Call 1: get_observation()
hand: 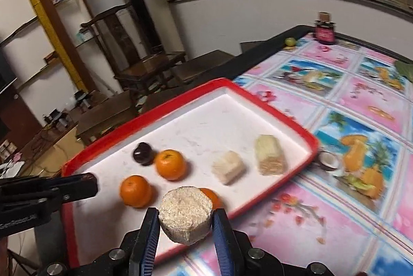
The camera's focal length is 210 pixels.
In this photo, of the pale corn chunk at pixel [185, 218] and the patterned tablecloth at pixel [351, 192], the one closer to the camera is the pale corn chunk.
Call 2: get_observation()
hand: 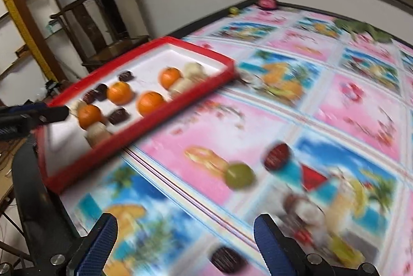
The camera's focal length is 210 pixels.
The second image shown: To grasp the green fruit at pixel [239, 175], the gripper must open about 27 millimetres.
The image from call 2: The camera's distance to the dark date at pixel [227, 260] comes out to 135 millimetres.
